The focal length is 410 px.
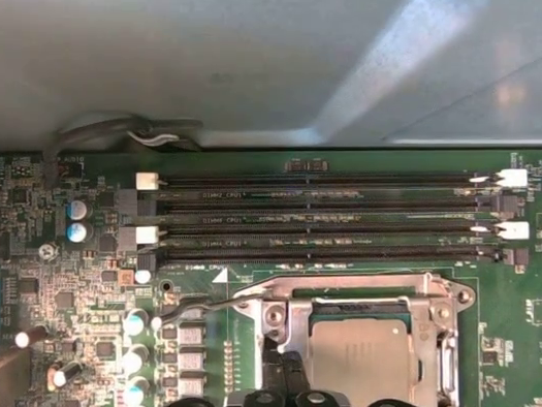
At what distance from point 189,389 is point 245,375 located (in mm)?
24

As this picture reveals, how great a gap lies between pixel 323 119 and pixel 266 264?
0.218 feet

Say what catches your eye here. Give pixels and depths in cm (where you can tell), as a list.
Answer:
- grey case wall (233, 50): 8.1 cm
- cover (336, 283): 17.3 cm
- thin wire locking lever (206, 303)
- cpu (361, 361): 16.6 cm

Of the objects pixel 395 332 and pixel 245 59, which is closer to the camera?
pixel 245 59

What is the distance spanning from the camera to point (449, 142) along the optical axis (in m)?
0.171

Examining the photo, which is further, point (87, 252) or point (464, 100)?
point (87, 252)

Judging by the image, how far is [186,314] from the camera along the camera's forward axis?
0.164m

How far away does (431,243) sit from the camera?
0.570 feet

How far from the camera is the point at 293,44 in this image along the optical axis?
0.079m

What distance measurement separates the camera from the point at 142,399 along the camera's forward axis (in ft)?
0.530

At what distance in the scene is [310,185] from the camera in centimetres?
17.2

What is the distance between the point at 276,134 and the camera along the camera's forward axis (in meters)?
0.168

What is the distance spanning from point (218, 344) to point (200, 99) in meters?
0.104

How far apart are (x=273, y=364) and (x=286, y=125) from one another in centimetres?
8.7

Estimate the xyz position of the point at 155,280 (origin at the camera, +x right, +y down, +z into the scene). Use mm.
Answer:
(-49, 32, 170)

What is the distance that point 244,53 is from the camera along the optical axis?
0.083 meters

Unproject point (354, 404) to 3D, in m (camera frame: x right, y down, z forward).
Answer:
(0.034, 0.081, 0.167)
